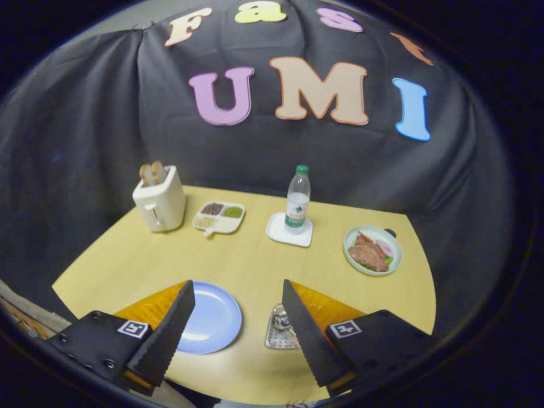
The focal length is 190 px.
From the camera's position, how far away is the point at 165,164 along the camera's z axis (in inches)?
33.54

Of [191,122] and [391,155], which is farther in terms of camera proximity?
[191,122]

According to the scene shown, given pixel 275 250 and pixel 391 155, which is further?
pixel 391 155

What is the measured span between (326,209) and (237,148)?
1.445ft

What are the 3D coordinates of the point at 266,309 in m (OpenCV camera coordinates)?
(-0.004, 0.267, 0.349)

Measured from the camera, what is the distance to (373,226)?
0.534 metres

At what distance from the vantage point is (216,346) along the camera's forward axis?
0.804 ft

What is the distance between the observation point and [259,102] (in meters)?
0.585

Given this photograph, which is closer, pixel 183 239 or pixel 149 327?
pixel 149 327

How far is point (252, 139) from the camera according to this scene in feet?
2.231

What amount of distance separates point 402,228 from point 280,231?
483mm

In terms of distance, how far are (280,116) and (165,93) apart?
0.564m

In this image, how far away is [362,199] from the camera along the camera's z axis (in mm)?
695

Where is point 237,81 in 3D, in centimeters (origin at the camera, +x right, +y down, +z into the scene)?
(-10.7, -53.6, 54.5)

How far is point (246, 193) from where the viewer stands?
2.480 feet

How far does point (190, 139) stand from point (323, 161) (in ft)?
1.898

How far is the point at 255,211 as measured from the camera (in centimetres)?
64.9
